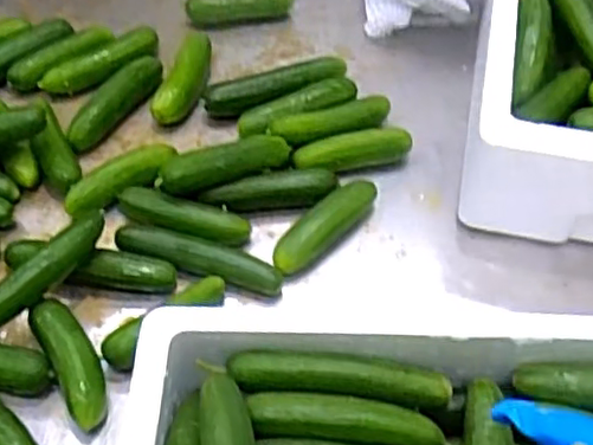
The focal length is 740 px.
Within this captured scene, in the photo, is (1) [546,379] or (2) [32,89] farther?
(2) [32,89]

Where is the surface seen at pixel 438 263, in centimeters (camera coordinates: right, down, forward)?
(12.5, 3.6, 65.7)

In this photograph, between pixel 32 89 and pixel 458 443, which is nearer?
pixel 458 443

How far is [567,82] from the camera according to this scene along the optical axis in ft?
2.115

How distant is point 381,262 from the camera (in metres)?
0.660

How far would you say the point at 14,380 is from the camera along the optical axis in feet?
1.815

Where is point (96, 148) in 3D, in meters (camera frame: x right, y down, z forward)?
(-0.197, -0.073, 0.726)

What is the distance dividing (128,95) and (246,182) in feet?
0.567

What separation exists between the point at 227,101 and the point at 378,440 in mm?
391

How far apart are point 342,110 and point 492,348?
1.020 feet

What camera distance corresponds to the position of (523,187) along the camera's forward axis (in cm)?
62.0

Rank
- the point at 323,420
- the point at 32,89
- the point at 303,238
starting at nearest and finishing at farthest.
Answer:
the point at 323,420 → the point at 303,238 → the point at 32,89

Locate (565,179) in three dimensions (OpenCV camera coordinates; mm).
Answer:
(216, -35, 603)

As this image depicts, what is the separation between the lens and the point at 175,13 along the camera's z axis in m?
0.847

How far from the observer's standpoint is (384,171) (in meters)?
0.723

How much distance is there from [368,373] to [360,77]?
1.354 ft

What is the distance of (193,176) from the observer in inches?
25.11

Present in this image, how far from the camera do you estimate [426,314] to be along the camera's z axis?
629 millimetres

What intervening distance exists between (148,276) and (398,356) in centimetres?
23.7

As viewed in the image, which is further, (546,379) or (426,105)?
(426,105)

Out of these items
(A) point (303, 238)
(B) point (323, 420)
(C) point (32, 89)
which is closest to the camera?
(B) point (323, 420)

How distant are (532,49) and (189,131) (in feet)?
1.092

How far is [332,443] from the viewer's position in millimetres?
454
